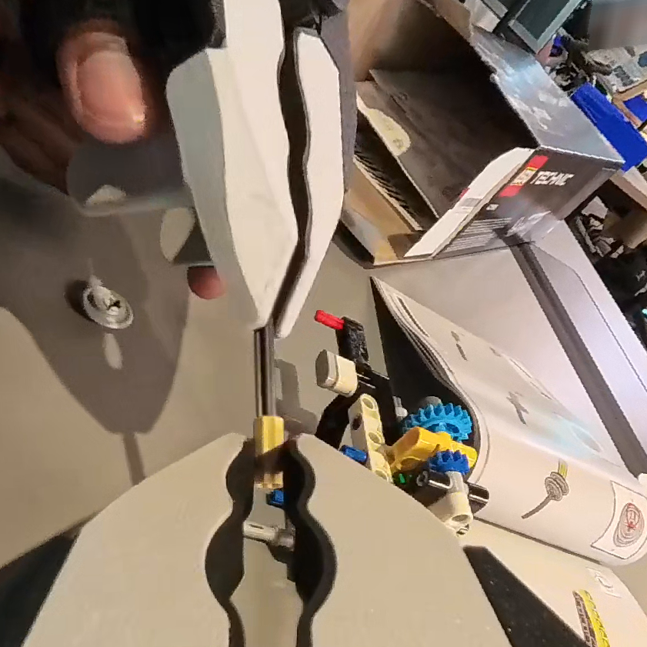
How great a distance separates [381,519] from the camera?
97mm

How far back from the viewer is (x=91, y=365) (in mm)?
205

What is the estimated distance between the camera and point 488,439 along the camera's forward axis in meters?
0.253

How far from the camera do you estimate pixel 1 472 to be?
6.20 inches

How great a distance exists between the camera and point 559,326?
1.791 ft

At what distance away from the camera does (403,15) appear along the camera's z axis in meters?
0.484

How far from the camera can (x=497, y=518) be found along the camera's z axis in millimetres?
263

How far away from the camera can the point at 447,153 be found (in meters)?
0.496
